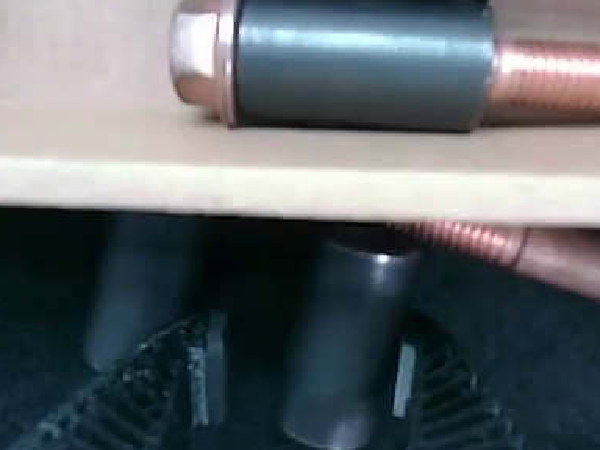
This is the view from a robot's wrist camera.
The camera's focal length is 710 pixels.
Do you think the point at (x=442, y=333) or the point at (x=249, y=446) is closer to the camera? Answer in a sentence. For the point at (x=442, y=333) versus the point at (x=249, y=446), closer to the camera is the point at (x=442, y=333).
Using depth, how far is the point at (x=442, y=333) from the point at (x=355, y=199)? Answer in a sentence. As the crow flies, the point at (x=442, y=333) to the point at (x=355, y=199) is 45 millimetres.
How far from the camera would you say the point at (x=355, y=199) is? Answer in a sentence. The distance from the camera to the point at (x=355, y=199) is 86 millimetres.
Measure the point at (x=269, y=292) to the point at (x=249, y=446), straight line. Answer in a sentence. Going straight from the point at (x=269, y=292) to the point at (x=249, y=446) covers 35 millimetres.
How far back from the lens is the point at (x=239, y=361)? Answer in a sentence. The camera is separated from the point at (x=239, y=361) by 145 millimetres.
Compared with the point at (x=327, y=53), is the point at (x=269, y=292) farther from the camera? yes
